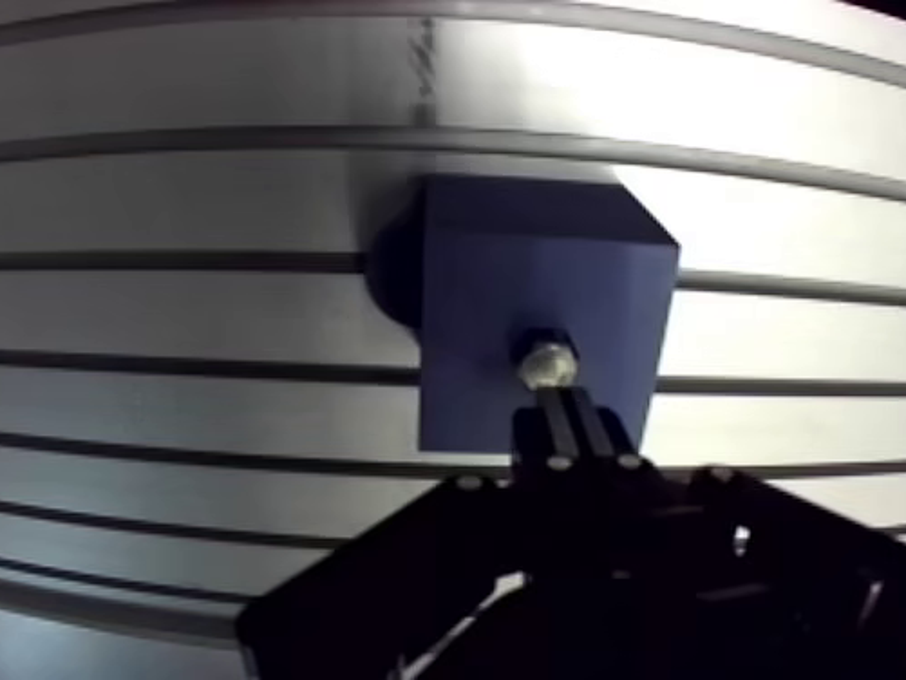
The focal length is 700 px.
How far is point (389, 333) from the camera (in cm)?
28.2
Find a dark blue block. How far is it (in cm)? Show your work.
Pixel: (550, 255)
Edges: (422, 312), (666, 319)
Size in pixels = √((666 - 422)² + (319 - 312)²) = 244 px
True size ≈ 7.3 cm
Distance from the camera = focal length · true size / size in pixels = 700 · 7.3 / 244 = 20.9 cm
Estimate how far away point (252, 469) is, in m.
0.317
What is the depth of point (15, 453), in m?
0.315
